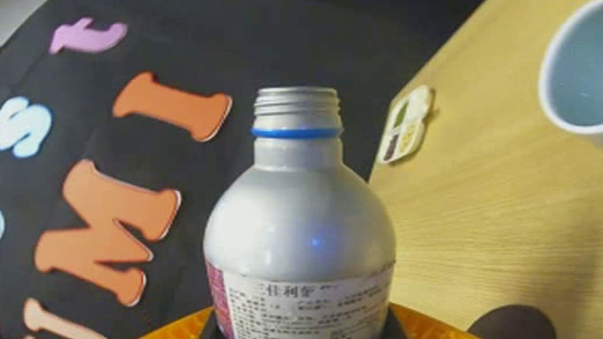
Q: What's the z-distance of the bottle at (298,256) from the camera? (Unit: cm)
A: Approx. 9.8 cm
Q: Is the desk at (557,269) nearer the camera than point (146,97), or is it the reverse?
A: The desk at (557,269)
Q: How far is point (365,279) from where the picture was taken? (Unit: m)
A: Approx. 0.104 m
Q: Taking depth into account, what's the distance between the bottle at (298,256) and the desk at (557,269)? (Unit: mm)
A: Approx. 195 mm
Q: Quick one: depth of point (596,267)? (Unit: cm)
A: Approx. 15.9 cm
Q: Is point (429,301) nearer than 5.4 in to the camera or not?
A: No
